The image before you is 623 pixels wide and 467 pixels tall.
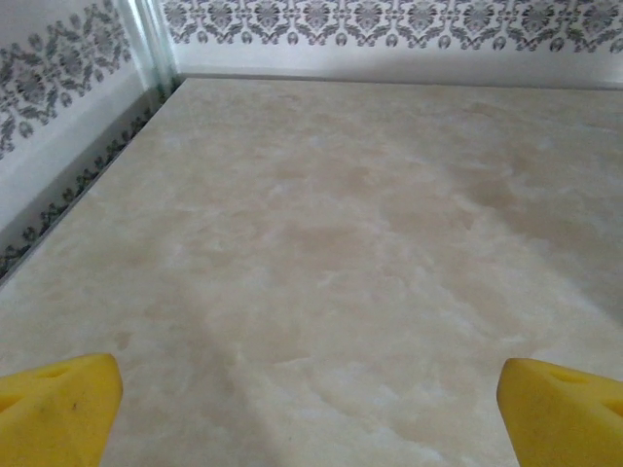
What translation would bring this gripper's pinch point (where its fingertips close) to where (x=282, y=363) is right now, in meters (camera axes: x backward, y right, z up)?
(-0.129, -0.014, -0.039)

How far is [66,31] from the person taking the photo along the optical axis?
0.383 meters

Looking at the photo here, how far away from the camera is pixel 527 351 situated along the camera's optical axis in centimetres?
21.9

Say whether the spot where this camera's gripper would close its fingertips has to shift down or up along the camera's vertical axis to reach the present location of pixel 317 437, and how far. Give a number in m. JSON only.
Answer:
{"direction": "down", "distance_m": 0.068}

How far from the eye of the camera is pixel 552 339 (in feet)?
0.733

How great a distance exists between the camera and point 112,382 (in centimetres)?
9.2

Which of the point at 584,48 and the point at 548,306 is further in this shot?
the point at 584,48

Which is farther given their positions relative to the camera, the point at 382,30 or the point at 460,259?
the point at 382,30

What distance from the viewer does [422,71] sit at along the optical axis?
46.5 cm

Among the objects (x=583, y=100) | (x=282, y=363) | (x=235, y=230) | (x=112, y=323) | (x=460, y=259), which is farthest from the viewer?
(x=583, y=100)

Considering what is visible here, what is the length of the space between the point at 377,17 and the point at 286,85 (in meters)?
0.129

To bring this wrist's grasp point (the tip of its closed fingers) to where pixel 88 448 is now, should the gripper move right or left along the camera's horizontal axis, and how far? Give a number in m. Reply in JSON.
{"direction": "left", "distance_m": 0.048}

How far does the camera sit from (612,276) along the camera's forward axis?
0.252 metres

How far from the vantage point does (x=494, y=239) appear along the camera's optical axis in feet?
0.919

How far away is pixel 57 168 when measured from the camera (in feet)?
1.282

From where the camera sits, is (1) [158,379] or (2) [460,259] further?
(2) [460,259]

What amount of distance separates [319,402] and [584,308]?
17.5 cm

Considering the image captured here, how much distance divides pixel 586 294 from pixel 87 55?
507 millimetres

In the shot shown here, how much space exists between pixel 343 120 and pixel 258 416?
310 mm

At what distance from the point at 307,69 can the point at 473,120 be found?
0.715ft

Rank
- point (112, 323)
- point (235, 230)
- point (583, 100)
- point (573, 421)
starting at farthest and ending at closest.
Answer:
point (583, 100), point (235, 230), point (112, 323), point (573, 421)

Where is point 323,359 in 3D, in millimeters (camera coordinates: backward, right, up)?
(-222, 11, -71)

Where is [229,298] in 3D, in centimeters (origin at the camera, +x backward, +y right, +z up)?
(-25.7, -5.1, -4.1)

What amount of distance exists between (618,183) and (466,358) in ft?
0.745

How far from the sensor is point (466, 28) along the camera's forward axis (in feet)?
1.392

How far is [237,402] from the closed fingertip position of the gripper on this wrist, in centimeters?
13.3

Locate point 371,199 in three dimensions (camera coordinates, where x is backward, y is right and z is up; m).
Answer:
(-0.317, 0.055, 0.030)
